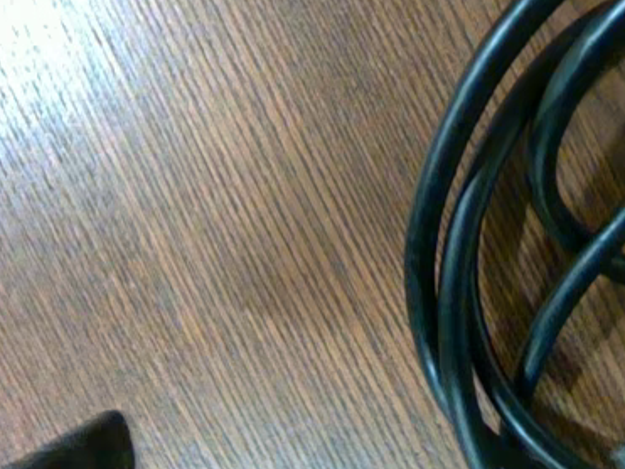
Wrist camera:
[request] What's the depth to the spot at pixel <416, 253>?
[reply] I'd estimate 10.4 centimeters.
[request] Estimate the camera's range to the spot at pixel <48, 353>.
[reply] About 13.8 centimeters.
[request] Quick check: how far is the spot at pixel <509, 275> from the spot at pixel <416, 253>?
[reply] 2.4 centimeters
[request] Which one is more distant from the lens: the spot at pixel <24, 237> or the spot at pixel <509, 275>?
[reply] Farther: the spot at pixel <24, 237>
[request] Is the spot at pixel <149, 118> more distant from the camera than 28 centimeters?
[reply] No.
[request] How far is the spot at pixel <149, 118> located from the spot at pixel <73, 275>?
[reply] About 4.1 centimeters.
